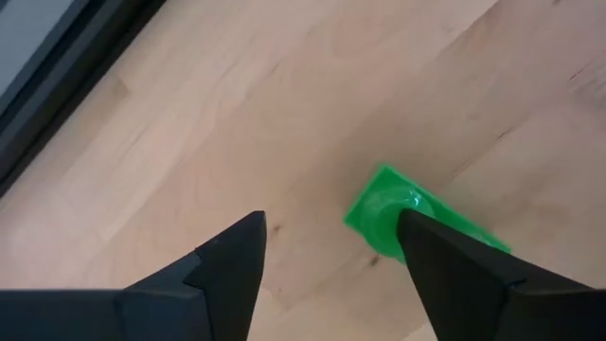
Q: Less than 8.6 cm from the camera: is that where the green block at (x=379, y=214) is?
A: No
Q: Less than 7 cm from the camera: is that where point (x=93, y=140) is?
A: No
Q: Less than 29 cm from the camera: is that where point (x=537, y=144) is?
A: Yes
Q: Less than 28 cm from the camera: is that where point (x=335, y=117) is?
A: Yes
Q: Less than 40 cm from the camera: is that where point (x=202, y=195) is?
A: Yes
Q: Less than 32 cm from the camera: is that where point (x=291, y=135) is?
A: Yes
